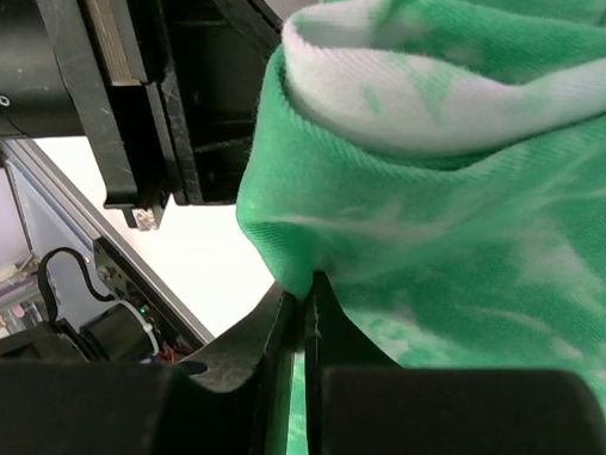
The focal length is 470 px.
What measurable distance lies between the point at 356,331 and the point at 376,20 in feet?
0.221

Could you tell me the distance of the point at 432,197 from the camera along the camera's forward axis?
11.0 centimetres

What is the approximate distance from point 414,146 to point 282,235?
0.040 meters

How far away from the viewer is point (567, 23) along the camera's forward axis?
4.00 inches

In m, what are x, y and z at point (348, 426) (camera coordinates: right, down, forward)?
(0.003, 0.014, 0.032)

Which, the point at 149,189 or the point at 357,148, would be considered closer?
the point at 357,148

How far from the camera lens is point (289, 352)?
0.087 metres

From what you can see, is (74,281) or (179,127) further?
(74,281)

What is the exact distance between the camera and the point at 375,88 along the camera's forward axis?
94 millimetres

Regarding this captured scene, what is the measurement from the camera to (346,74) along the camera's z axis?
92 mm

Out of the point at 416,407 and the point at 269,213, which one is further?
the point at 269,213

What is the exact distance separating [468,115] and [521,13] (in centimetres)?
4.3

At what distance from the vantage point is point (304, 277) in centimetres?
13.1

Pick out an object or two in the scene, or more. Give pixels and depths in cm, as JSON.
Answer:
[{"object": "trousers", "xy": [478, 178], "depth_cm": 10.3}]

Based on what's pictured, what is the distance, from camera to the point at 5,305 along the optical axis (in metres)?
0.724

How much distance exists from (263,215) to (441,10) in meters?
0.062

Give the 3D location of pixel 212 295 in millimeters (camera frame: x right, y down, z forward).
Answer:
(-72, 55, 378)

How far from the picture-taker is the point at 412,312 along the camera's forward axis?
0.153m
